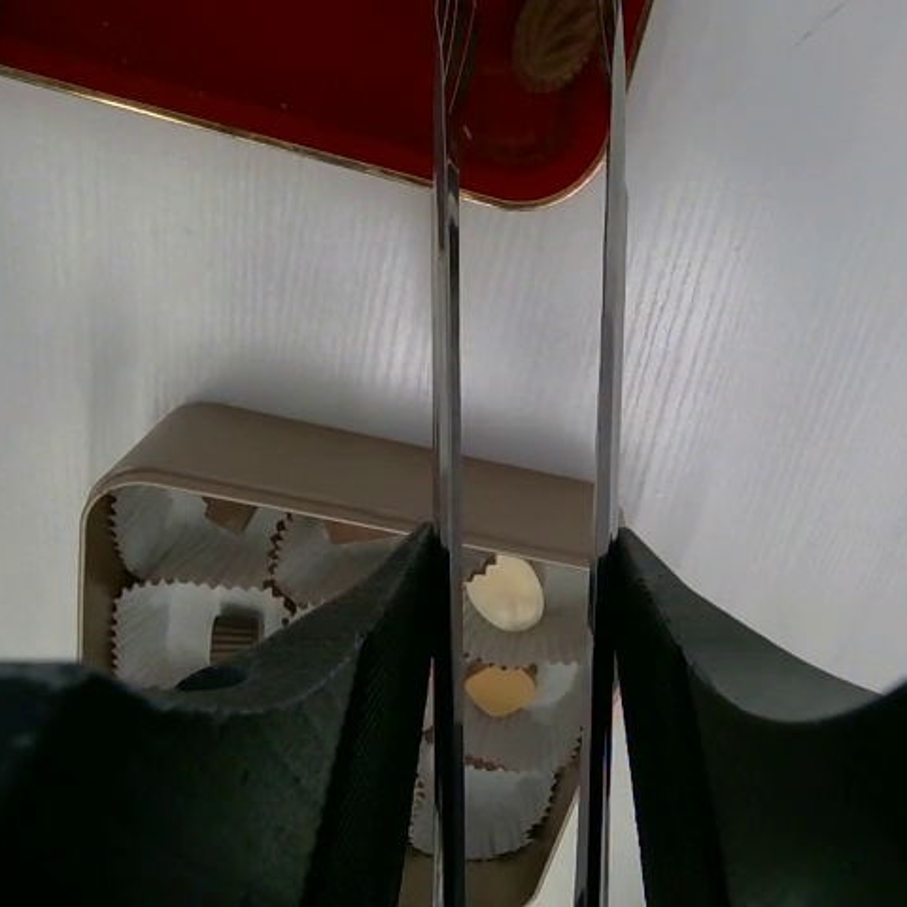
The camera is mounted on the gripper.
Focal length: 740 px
**Looking at the image, is the red tray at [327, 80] situated on the gripper's left or right? Tell me briefly.**
Easy: left.

**From the camera, how far is the red tray? Tell me briefly.**
Depth: 8.9 inches.

